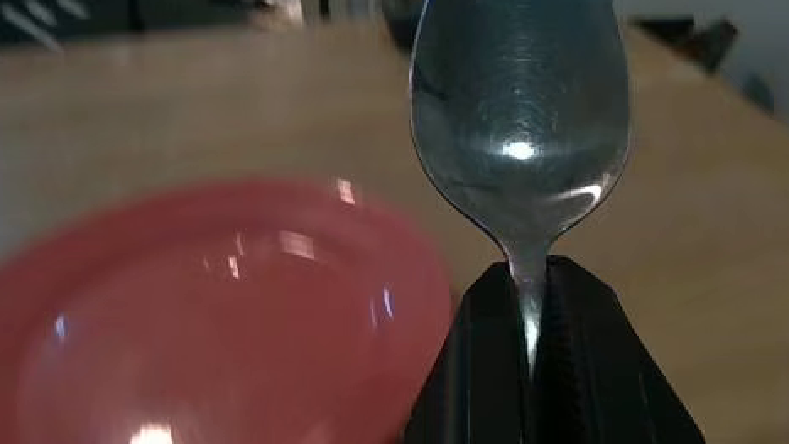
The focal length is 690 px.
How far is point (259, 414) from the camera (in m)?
0.25
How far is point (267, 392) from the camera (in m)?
0.26
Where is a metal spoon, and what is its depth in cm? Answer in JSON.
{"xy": [519, 75], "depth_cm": 12.0}
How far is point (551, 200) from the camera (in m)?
0.12
